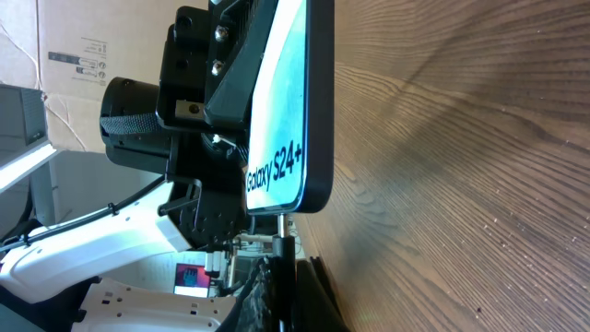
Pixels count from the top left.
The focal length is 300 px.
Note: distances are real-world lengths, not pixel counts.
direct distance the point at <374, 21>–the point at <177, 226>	41 cm
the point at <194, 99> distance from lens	18 cm
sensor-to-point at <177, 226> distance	28 cm
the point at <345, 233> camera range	49 cm
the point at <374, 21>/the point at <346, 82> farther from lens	The point at <346, 82>
